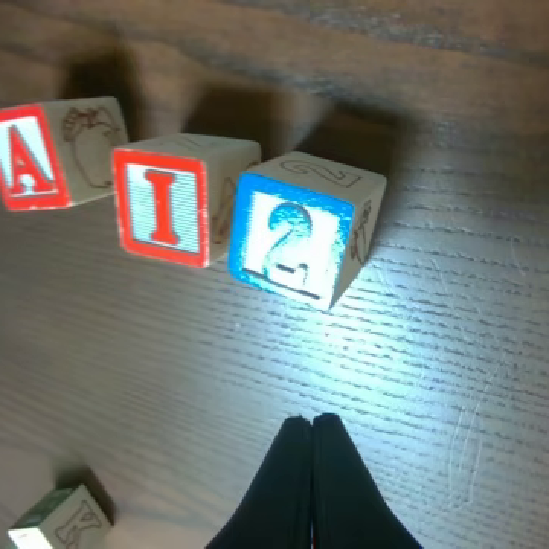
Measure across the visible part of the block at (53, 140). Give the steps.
True size ≈ 3.0 cm
Edge pixels: (47, 102), (65, 208)
Apparent size = √((65 − 47)² + (208 − 102)²) = 108 px
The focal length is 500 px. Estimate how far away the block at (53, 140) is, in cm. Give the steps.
Distance = focal length × true size / apparent size = 500 × 3.0 / 108 = 13.9 cm
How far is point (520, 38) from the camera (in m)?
0.113
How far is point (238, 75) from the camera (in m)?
0.143
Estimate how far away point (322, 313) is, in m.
0.161
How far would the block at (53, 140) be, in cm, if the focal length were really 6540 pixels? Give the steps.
Distance = focal length × true size / apparent size = 6540 × 3.0 / 108 = 181.7 cm
